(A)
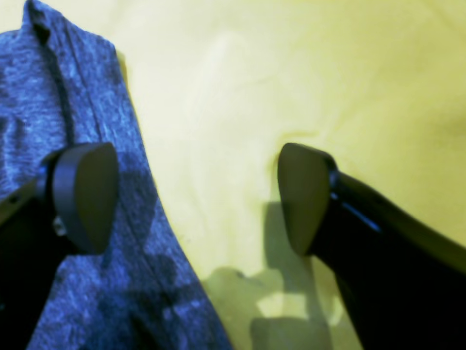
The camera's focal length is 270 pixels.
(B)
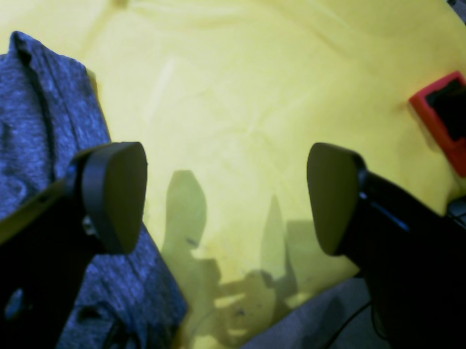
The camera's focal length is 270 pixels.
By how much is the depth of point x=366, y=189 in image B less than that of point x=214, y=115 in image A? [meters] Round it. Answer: 0.07 meters
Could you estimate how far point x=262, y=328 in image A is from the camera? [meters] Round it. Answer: 0.13 meters
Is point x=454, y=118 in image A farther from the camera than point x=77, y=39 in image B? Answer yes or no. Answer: no
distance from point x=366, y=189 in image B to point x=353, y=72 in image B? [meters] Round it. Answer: 0.14 meters
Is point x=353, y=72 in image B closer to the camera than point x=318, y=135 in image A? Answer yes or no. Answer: no
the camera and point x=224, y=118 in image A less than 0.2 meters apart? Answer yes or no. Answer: yes
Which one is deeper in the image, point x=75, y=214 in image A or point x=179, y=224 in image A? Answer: point x=179, y=224 in image A
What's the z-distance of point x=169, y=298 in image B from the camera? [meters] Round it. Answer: 0.17 meters
